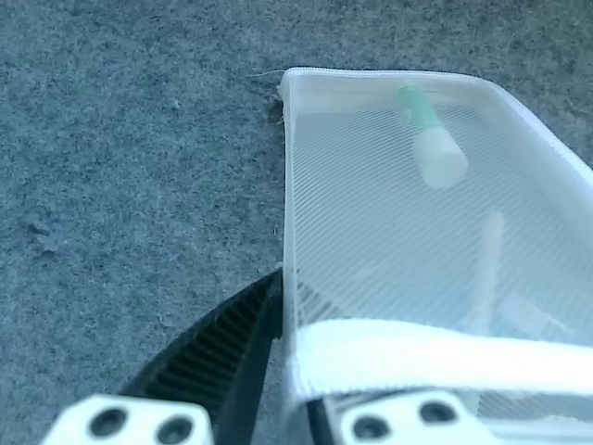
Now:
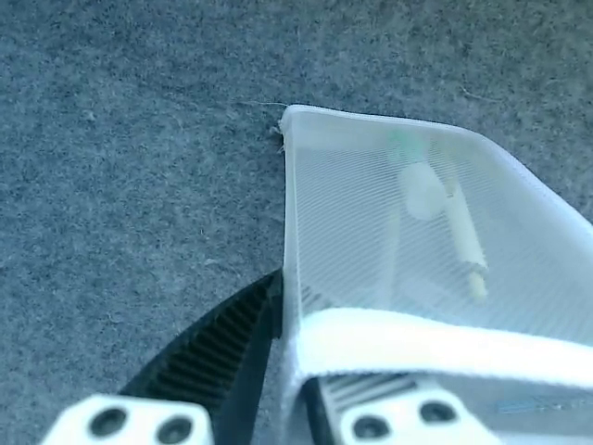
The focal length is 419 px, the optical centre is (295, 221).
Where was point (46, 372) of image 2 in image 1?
[78, 378]
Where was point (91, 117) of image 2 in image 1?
[175, 106]
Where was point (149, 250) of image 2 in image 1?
[215, 247]
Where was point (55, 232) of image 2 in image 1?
[118, 219]
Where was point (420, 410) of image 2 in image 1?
on the gripper
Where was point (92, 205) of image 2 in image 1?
[162, 194]
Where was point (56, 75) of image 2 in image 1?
[148, 64]
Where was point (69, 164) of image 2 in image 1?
[146, 150]
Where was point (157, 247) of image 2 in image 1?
[224, 244]
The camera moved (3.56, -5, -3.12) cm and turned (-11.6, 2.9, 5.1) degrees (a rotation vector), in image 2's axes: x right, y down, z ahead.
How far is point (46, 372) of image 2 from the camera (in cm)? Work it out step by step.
Match in image 1: (78, 378)
Lens distortion: small
With the camera's turn undone = (78, 378) rotated by (11.6, -2.9, -5.1) degrees = (75, 308)
Disparity in y = 308 - 372 = -64 px
Pixels from centre = 308 - 221 = 87 px
Depth = (focal length · move down - pixels from centre · move ahead) / disparity = (419 · (-5) - 87 · (-3.12)) / (-64) = (-2095 - (-271.44)) / (-64) = -1823.56 / (-64) = 28.5 cm
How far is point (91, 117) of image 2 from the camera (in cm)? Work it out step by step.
Match in image 1: (175, 106)
Lens distortion: small
With the camera's turn undone = (175, 106) rotated by (11.6, -2.9, -5.1) degrees = (126, 19)
Disparity in y = 19 - 117 = -98 px
Pixels from centre = 19 - 221 = -202 px
Depth = (focal length · move down - pixels from centre · move ahead) / disparity = (419 · (-5) - (-202) · (-3.12)) / (-98) = (-2095 - 630.24) / (-98) = -2725.24 / (-98) = 27.8 cm
